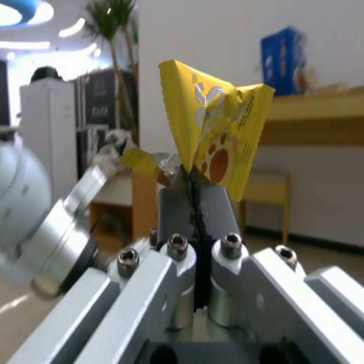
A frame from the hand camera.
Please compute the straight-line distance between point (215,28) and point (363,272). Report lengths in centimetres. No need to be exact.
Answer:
Around 168 centimetres.
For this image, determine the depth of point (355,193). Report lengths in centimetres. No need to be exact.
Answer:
Around 174 centimetres.
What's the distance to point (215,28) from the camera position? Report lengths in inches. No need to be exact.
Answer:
Around 82 inches.
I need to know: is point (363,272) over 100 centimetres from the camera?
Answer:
Yes.
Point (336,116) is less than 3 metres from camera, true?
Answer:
Yes.
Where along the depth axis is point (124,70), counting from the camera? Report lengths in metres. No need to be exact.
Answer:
Around 3.29 metres.
